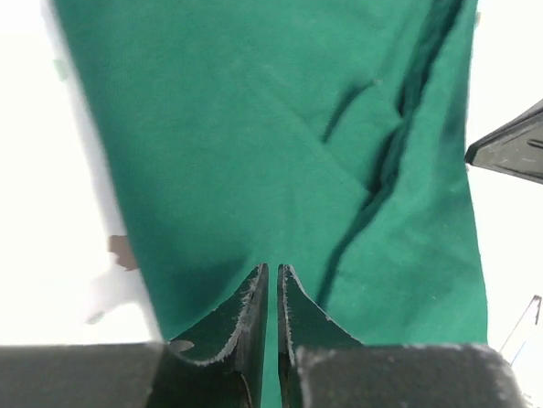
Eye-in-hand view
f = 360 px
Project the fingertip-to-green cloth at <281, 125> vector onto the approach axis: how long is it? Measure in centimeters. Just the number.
6.1

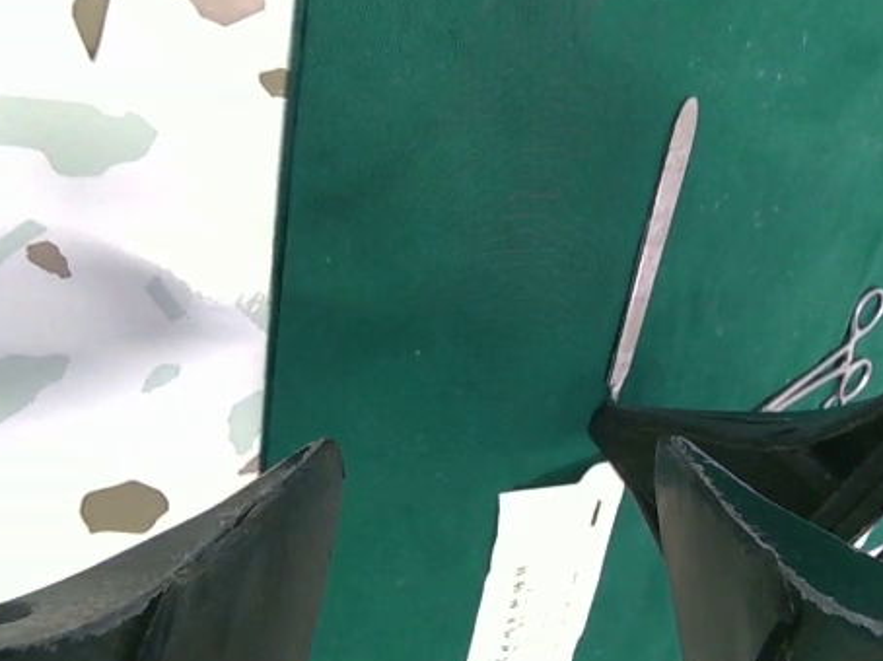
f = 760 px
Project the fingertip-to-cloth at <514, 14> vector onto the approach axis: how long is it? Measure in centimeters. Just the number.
9.7

